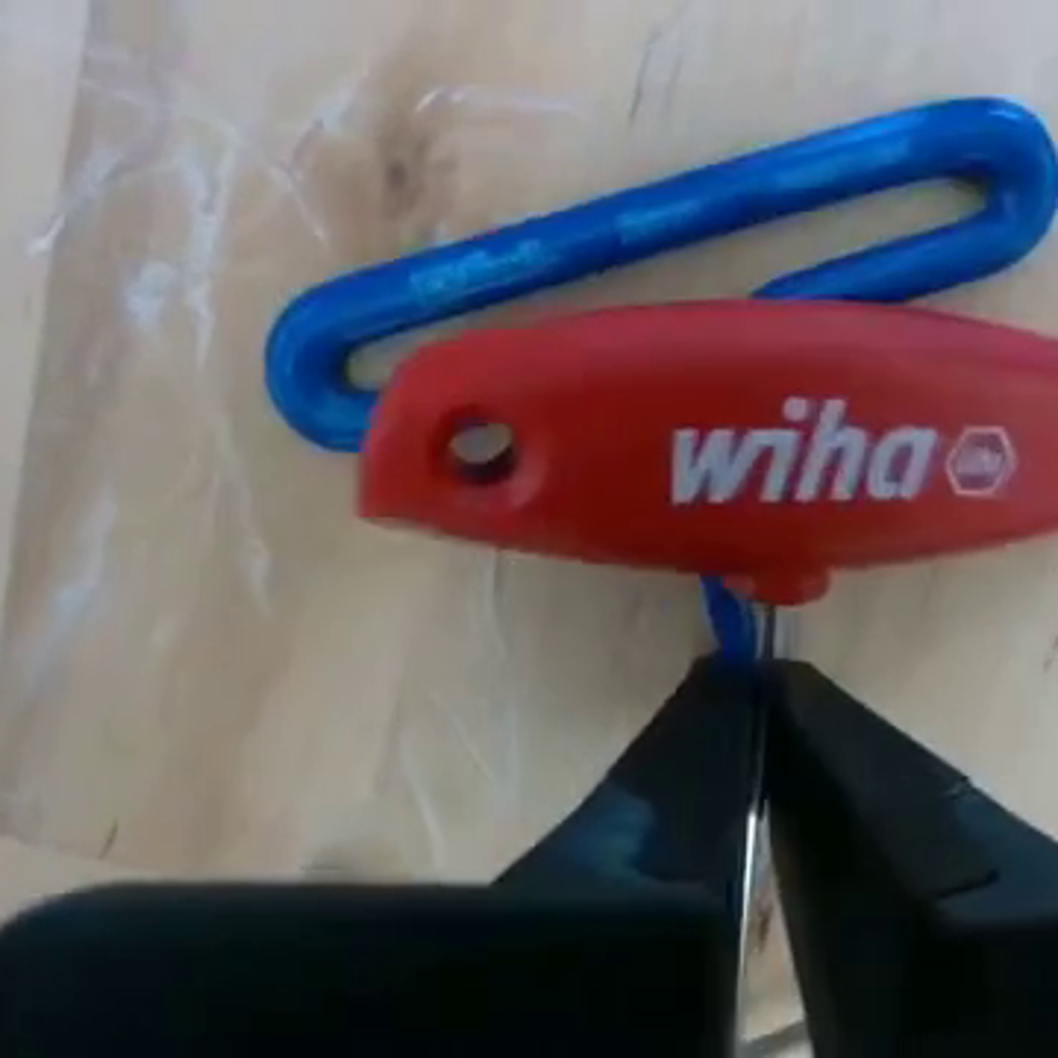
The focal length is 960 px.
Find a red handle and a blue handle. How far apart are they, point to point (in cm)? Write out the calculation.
Red handle: at (762, 442), depth ~ 8.1 cm
Blue handle: at (977, 142), depth ~ 8.8 cm
Gap in the image plane ~ 3.6 cm
Depth gap = 8.8 - 8.1 = 0.7 cm
Distance = sqrt(gap in the image plane**2 + depth gap**2) = sqrt(3.6**2 + 0.7**2) = 3.7 cm
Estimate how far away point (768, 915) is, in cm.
11.7
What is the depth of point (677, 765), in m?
0.08
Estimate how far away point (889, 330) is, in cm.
8.2
